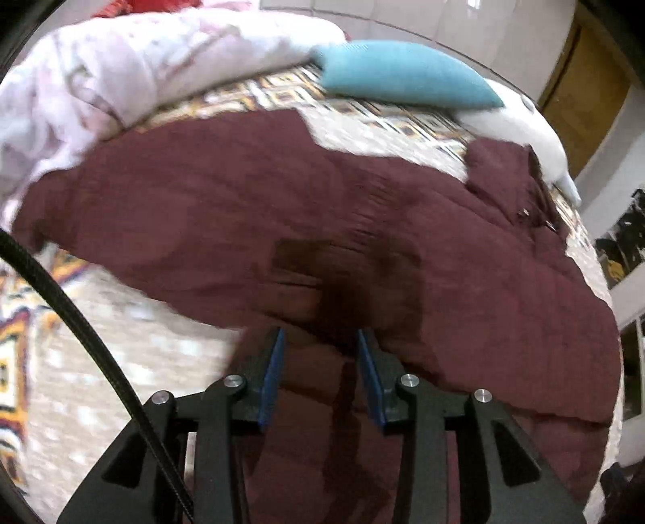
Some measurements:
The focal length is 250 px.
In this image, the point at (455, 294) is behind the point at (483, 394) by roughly 9 cm.
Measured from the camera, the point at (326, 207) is 17 cm away.
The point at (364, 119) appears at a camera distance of 37 cm.
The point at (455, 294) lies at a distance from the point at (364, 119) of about 36 cm.
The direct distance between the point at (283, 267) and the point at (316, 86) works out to 51 cm.
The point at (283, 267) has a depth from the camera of 15 cm.
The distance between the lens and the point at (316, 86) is 45 cm.
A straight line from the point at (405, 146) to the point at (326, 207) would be 25 cm long.
